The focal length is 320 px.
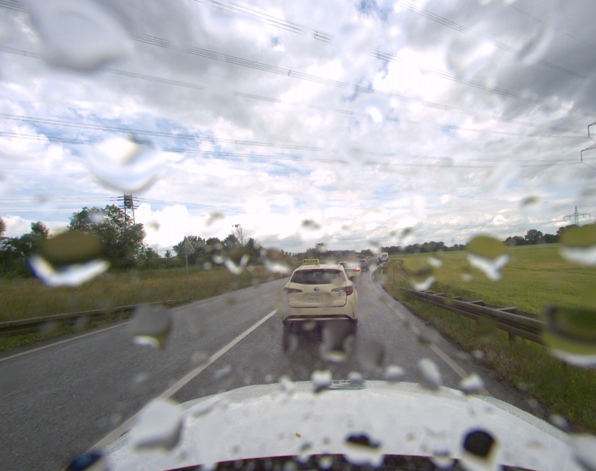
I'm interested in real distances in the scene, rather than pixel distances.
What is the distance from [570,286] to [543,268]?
1803 centimetres

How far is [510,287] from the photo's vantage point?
57.7 feet

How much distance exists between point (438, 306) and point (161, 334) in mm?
7003

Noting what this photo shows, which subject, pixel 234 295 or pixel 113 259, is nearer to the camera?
pixel 234 295

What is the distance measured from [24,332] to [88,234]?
58321 mm

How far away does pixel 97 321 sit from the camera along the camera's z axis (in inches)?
354

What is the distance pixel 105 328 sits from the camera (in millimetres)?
8197

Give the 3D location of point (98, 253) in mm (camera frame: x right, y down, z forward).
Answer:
(-34765, 3371, 61804)

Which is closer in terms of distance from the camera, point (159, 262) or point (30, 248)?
point (30, 248)

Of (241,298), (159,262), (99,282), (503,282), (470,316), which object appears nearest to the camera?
(470,316)

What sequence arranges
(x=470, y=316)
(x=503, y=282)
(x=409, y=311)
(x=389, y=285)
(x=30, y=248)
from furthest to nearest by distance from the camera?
(x=30, y=248) → (x=503, y=282) → (x=389, y=285) → (x=409, y=311) → (x=470, y=316)

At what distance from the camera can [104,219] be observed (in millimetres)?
59640

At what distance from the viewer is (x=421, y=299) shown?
32.3ft

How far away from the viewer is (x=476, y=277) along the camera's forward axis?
83.5ft

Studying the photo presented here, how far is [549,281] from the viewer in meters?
19.1

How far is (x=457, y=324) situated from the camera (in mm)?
6166

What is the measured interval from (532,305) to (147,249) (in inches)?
2526

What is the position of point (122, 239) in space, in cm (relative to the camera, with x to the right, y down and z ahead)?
(-2998, 85, 6016)

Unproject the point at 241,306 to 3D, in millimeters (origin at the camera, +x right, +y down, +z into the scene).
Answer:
(-1892, 2468, 11474)

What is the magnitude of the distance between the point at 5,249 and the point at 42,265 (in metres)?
8.69

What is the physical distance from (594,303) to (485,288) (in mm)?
6026

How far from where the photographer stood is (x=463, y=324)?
6.28 meters

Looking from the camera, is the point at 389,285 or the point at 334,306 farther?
the point at 389,285
